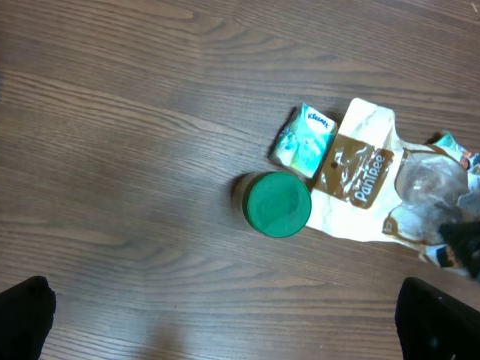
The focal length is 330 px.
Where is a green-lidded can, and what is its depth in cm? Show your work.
Pixel: (273, 201)
Endpoints: (272, 172), (272, 237)
Size in pixels = 237 - 172 = 65 px
Actual size ~ 6.3 cm
Distance from the camera = focal length * actual size / size in pixels = 330 * 6.3 / 65 = 32.0 cm
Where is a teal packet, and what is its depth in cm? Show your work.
Pixel: (306, 136)
Endpoints: (283, 129), (326, 151)
Size in pixels = sqrt((326 - 283)**2 + (151 - 129)**2) = 48 px
Actual size ~ 5.6 cm
Distance from the camera = focal length * actual size / size in pixels = 330 * 5.6 / 48 = 38.5 cm
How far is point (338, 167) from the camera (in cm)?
37.8
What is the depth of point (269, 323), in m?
0.405
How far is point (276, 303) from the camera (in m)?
0.405
